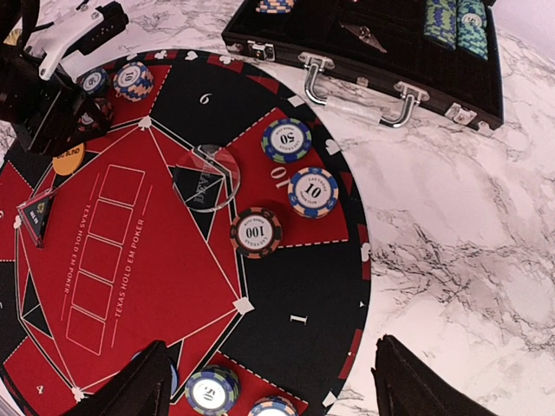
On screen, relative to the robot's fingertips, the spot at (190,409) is lower.
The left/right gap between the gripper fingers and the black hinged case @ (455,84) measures 188 mm right.
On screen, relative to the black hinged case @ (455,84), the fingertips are lower.
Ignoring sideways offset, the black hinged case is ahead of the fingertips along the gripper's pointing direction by 213 mm.
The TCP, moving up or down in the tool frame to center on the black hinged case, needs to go 90 mm up.
